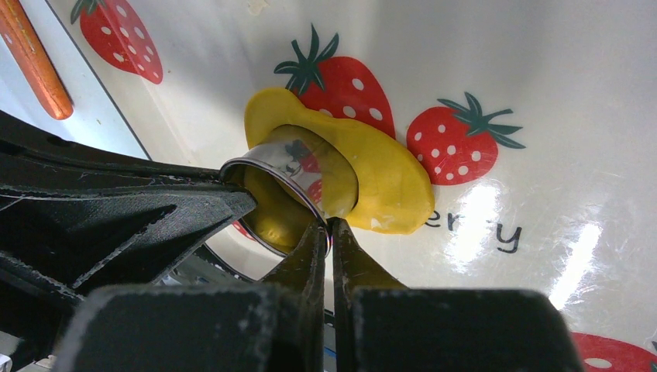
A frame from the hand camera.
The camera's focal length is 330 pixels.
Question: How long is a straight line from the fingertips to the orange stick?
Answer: 26.8 centimetres

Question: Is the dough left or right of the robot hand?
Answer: right

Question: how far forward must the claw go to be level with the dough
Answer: 0.9 centimetres

